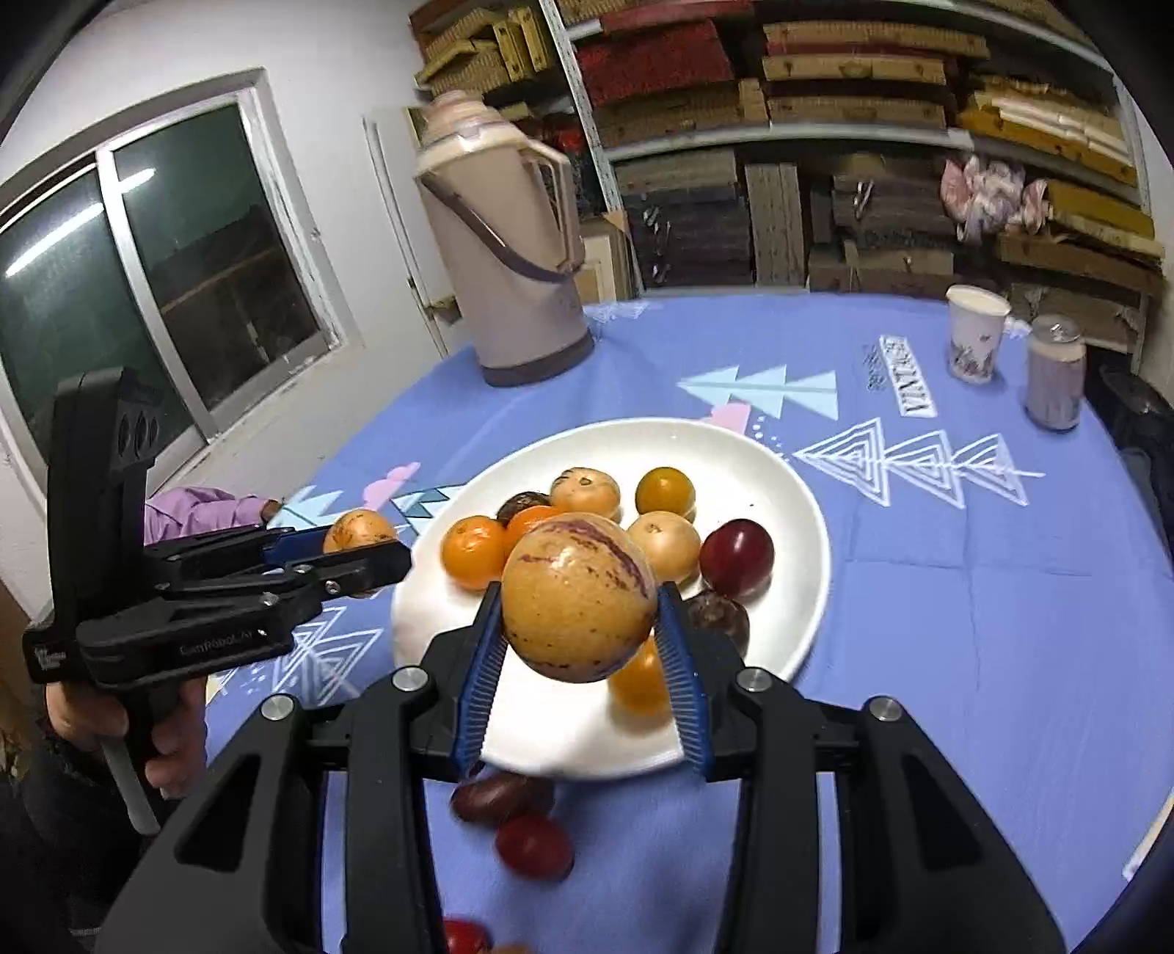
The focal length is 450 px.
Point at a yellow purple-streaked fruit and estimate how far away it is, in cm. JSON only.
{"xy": [577, 599], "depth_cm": 9.9}
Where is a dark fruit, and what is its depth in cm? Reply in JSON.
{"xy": [500, 797], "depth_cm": 15.1}
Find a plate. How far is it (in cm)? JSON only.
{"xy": [778, 470], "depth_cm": 26.0}
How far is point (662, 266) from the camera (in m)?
1.354
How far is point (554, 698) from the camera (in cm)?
21.6
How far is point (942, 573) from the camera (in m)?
0.200
